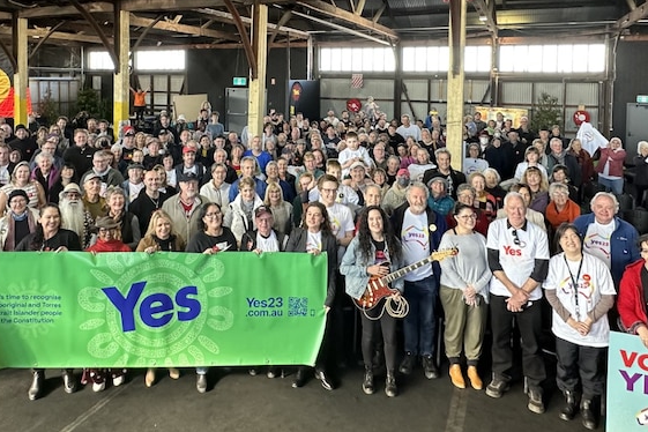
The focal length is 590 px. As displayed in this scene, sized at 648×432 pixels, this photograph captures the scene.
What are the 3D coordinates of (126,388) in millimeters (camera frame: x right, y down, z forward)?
(-1673, 1462, 4866)

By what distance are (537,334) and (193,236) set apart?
2.93m

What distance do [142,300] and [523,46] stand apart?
20.4m

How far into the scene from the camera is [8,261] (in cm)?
458

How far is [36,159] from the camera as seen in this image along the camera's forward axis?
274 inches

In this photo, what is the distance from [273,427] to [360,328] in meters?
1.69

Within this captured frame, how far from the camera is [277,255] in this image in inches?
194

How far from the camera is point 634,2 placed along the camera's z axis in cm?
1754

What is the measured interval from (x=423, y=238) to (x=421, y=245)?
63 mm

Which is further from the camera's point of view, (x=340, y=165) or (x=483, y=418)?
(x=340, y=165)

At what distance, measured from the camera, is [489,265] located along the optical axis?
503 centimetres

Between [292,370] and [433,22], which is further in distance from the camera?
[433,22]

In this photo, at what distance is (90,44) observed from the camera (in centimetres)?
2713

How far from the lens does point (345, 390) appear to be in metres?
5.06

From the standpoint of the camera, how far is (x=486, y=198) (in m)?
6.36

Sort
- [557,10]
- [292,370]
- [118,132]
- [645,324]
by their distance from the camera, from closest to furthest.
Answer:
[645,324] → [292,370] → [118,132] → [557,10]

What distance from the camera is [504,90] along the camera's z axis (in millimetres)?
22381

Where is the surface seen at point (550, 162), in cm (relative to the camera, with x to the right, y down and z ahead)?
(336, -81, 924)

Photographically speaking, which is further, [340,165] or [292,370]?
[340,165]

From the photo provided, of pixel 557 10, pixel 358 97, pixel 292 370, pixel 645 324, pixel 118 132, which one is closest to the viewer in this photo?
pixel 645 324

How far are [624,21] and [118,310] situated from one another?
17477mm

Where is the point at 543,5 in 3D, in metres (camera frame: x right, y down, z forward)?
(6.97, -6.77, 19.63)

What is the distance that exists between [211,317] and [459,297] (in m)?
2.08
